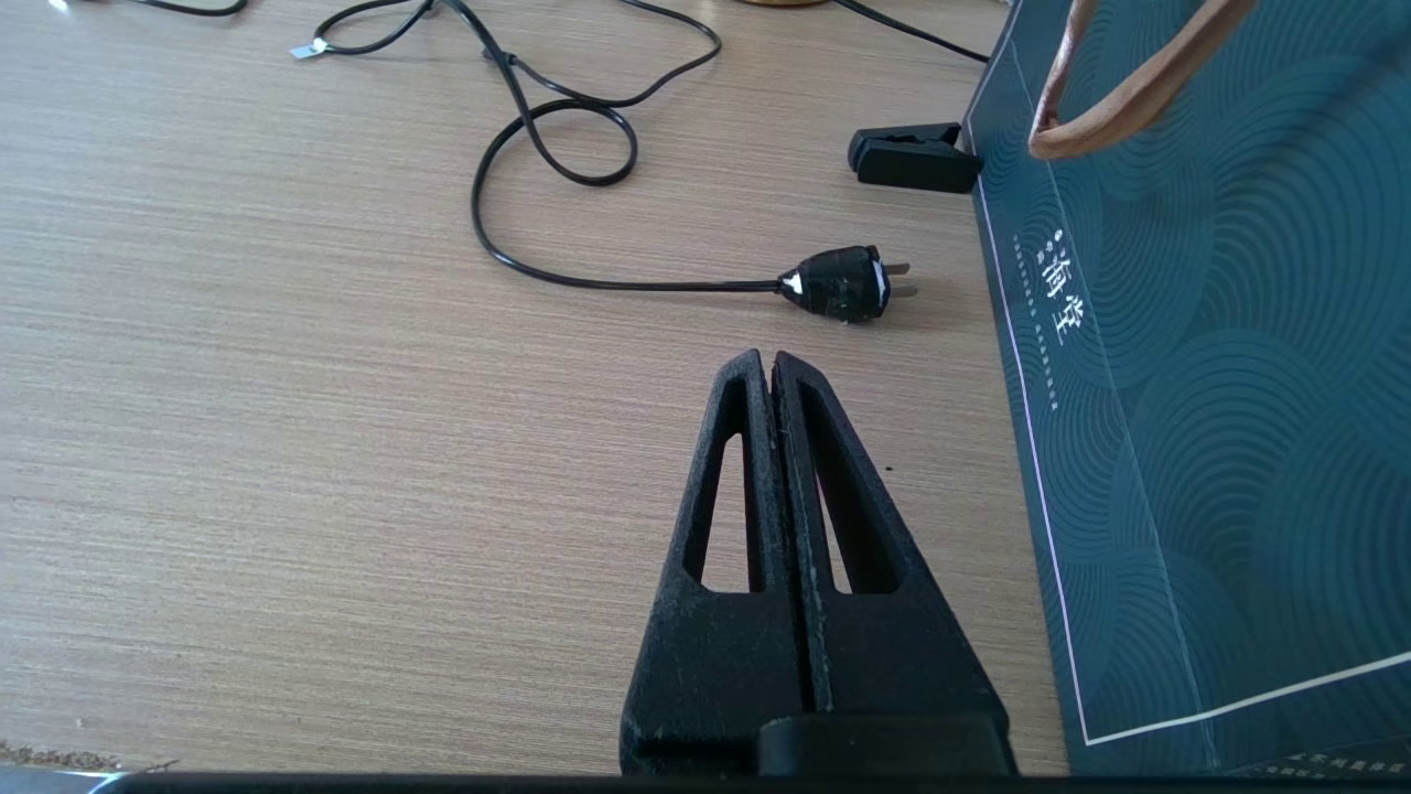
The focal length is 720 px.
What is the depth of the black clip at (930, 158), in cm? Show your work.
True span ~ 5.2 cm
Endpoints: (849, 158), (978, 158)
Span in the image = 978 - 849 = 129 px
Depth = focal length * true span / span in the image = 720 * 5.2 / 129 = 29.0 cm
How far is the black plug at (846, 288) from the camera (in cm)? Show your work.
True span ~ 2.5 cm
Endpoints: (838, 250), (853, 321)
Span in the image = sqrt((853 - 838)**2 + (321 - 250)**2) = 73 px
Depth = focal length * true span / span in the image = 720 * 2.5 / 73 = 24.7 cm
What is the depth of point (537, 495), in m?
0.217
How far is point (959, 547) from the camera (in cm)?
21.5
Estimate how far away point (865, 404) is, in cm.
23.9
